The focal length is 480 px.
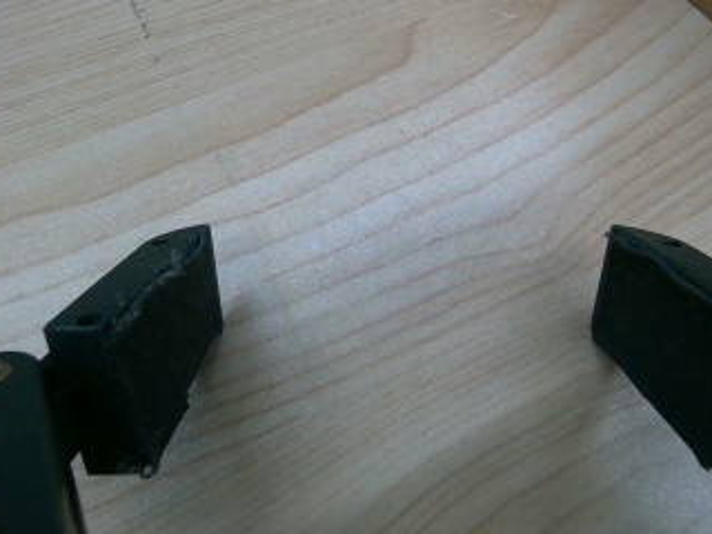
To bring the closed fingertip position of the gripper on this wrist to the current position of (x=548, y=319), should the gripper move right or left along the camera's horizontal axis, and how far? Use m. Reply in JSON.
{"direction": "right", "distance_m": 0.026}

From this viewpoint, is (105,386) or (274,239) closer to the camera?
(105,386)

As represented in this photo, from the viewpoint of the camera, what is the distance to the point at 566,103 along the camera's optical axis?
12.3 cm

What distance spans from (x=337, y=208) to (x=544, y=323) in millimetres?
52

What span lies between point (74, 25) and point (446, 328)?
134 mm

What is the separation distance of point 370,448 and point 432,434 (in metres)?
0.012

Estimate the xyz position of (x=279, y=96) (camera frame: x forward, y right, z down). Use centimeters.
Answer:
(12.7, -2.0, -4.4)

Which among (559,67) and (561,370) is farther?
(559,67)

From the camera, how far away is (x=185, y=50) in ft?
0.442

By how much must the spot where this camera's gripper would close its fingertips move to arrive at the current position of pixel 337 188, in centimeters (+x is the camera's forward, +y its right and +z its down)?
(0.3, -1.8, -2.1)

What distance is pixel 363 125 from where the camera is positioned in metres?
0.122

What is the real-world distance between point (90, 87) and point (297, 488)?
114mm

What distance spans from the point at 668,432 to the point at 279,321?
79mm

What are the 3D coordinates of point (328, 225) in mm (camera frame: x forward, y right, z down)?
(110, -6, -9)

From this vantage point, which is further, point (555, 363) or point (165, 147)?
point (165, 147)

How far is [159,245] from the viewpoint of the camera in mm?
84

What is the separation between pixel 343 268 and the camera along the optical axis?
10.5 cm

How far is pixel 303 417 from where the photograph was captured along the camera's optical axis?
0.093 metres

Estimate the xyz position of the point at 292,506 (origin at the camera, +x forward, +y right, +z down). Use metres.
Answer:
(0.086, -0.011, 0.043)

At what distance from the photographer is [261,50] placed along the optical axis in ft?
0.439

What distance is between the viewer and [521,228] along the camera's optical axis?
4.26 inches

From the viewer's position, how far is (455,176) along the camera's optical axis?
114mm

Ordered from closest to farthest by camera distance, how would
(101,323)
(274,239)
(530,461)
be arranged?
(101,323) → (530,461) → (274,239)

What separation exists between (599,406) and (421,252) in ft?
0.154

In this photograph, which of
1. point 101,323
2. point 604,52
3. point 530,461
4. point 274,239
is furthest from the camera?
point 604,52

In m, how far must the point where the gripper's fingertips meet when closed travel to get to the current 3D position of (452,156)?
0.031

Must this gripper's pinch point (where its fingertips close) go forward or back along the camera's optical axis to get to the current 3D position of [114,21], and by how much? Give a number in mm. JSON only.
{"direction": "forward", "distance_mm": 29}
